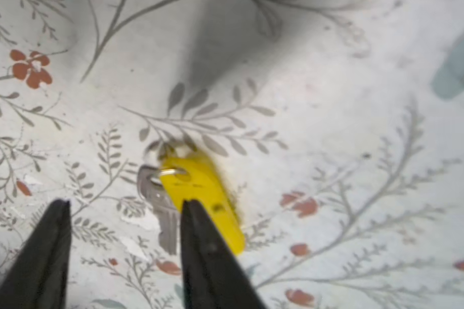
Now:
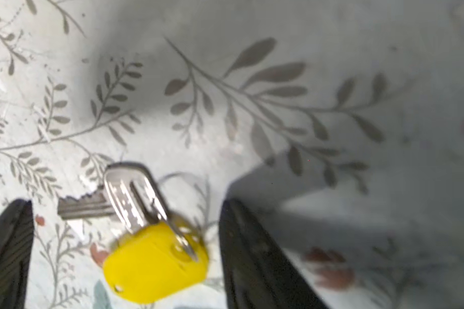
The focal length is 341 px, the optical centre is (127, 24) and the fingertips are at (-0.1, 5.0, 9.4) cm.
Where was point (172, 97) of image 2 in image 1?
[146, 141]
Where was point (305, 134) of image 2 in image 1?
[233, 129]
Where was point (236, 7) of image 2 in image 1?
[150, 73]
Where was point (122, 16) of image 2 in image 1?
[88, 105]
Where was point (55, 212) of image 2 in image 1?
[120, 251]
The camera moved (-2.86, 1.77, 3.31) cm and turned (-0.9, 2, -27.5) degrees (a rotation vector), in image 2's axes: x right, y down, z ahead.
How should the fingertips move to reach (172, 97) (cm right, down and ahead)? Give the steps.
In image 1: (146, 141)
Lens distortion: small
Without the rotation = (146, 141) rotated by (0.9, -2, 27.5) degrees = (80, 128)
Shift in x = 80 - 172 = -92 px
Pixels from centre = 80 - 127 = -47 px
Depth = (focal length × move right - pixels from centre × move ahead) / shift = (341 × (-2.86) - (-47) × 3.31) / (-92) = (-975.26 - (-155.57)) / (-92) = -819.69 / (-92) = 8.9 cm
Right of the camera = (x - centre x) × depth / focal length = (172 - 127) × 8.9 / 341 = 1.2 cm
Down from the camera = (y - centre y) × depth / focal length = (97 - 24) × 8.9 / 341 = 1.9 cm
Offset = (right, down, depth) - fingertips = (1.2, 1.9, 8.9) - (-0.1, 5.0, 9.4) = (1.3, -3.1, -0.5) cm
If I closed now, would that point be between the fingertips? no
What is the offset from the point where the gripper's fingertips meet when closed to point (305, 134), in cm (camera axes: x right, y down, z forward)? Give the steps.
In image 1: (233, 129)
Lens distortion: small
Without the rotation = (233, 129) rotated by (0.9, -2, 27.5) degrees = (162, 156)
Shift in x = 162 - 305 = -143 px
Pixels from centre = 162 - 127 = 35 px
Depth = (focal length × move right - pixels from centre × move ahead) / shift = (341 × (-2.86) - 35 × 3.31) / (-143) = (-975.26 - 115.85) / (-143) = -1091.11 / (-143) = 7.6 cm
Right of the camera ≈ 4.0 cm
Down from the camera ≈ 2.3 cm
Offset = (right, down, depth) - fingertips = (4.0, 2.3, 7.6) - (-0.1, 5.0, 9.4) = (4.1, -2.7, -1.8) cm
If I closed now, would that point be between the fingertips? no
